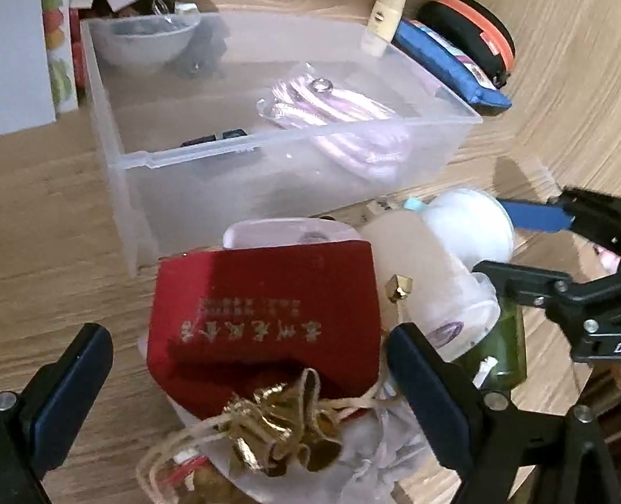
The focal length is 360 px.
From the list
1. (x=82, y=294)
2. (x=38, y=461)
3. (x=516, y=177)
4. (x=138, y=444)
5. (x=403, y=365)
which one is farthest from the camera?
(x=516, y=177)

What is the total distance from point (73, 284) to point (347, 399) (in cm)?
14.3

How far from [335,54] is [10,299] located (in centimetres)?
33.7

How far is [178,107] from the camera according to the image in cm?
25.1

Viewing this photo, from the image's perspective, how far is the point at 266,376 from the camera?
0.099m

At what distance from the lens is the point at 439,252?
6.14 inches

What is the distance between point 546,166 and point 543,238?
180mm

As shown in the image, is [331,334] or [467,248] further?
[467,248]

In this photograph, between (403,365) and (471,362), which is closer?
(403,365)

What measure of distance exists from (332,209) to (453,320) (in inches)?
4.77

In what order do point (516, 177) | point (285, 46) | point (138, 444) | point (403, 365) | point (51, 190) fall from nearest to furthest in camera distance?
point (403, 365) → point (138, 444) → point (51, 190) → point (285, 46) → point (516, 177)

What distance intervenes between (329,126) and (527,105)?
423mm

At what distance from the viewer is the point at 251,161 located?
146mm

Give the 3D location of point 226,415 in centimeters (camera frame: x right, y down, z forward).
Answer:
(-2.3, 4.9, 9.4)

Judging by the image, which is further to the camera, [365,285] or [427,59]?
[427,59]

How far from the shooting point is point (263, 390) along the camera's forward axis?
9.6 centimetres

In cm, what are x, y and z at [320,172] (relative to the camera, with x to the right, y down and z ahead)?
(0.6, -4.2, 18.6)

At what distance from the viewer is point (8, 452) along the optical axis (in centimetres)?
4.0

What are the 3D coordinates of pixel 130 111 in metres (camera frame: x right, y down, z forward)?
(-0.137, -0.110, 0.233)

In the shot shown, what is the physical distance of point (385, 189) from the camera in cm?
25.1

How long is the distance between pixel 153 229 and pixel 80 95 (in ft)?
0.602

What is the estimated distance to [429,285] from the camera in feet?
0.458

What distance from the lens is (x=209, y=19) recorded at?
0.706 ft
